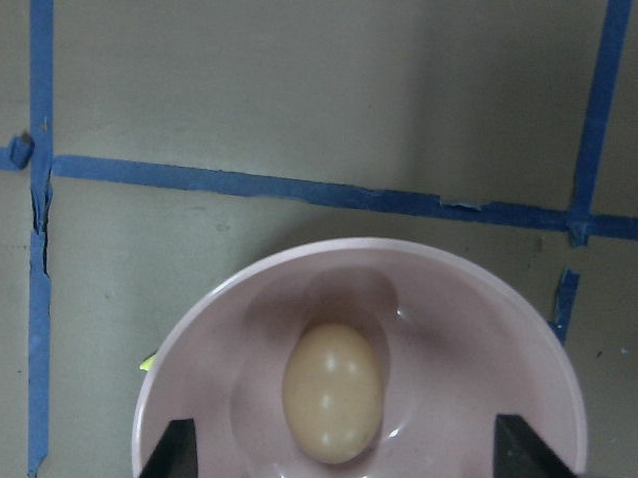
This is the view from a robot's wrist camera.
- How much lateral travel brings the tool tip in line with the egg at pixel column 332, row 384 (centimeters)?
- Left by 0.1 cm
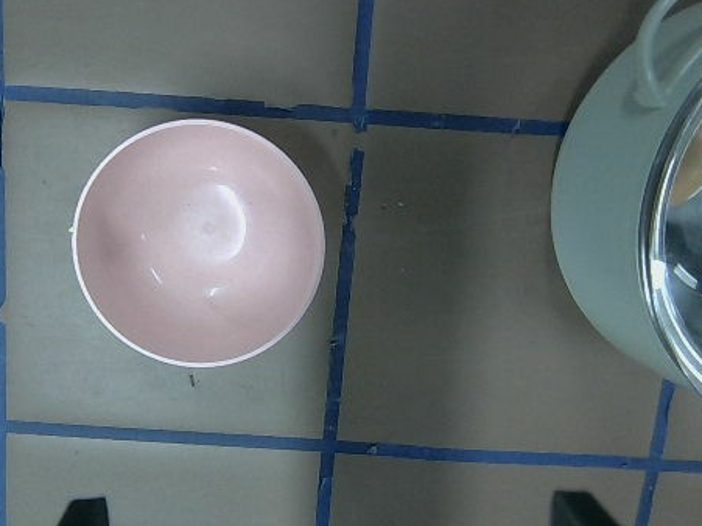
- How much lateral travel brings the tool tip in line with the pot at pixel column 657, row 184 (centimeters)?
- Right by 17.6 cm
